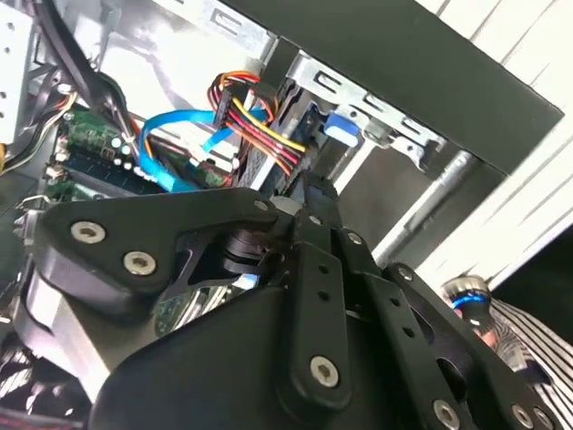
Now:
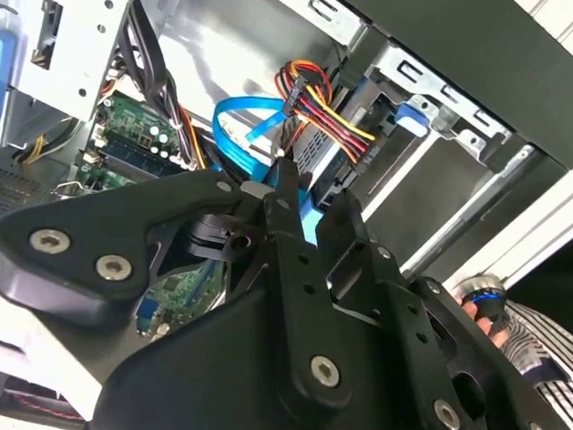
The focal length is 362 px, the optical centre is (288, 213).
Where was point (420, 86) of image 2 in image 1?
[340, 96]
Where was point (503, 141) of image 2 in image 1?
[437, 148]
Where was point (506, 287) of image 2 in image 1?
[490, 288]
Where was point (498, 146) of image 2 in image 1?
[434, 153]
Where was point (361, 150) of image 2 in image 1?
[293, 162]
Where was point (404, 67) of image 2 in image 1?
[320, 78]
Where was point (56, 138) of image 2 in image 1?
[21, 152]
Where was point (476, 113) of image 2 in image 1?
[404, 121]
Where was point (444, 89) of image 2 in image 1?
[366, 98]
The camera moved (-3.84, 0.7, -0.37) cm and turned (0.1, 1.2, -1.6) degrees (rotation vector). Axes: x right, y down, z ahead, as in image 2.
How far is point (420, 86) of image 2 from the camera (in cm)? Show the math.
Match in image 1: (340, 96)
Lens distortion: small
Without the rotation = (340, 96) rotated by (-0.1, -1.2, 1.6) degrees = (335, 98)
Shift in x = 335 - 420 = -85 px
Pixels from centre = 335 - 288 = 47 px
Depth = (focal length * move right - pixels from centre * move ahead) / shift = (362 * (-3.84) - 47 * (-0.37)) / (-85) = (-1390.08 - (-17.39)) / (-85) = -1372.69 / (-85) = 16.1 cm
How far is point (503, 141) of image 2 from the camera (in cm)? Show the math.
Match in image 1: (437, 148)
Lens distortion: small
Without the rotation = (437, 148) rotated by (-0.1, -1.2, 1.6) degrees = (430, 153)
Shift in x = 430 - 503 = -73 px
Pixels from centre = 430 - 288 = 142 px
Depth = (focal length * move right - pixels from centre * move ahead) / shift = (362 * (-3.84) - 142 * (-0.37)) / (-73) = (-1390.08 - (-52.54)) / (-73) = -1337.54 / (-73) = 18.3 cm
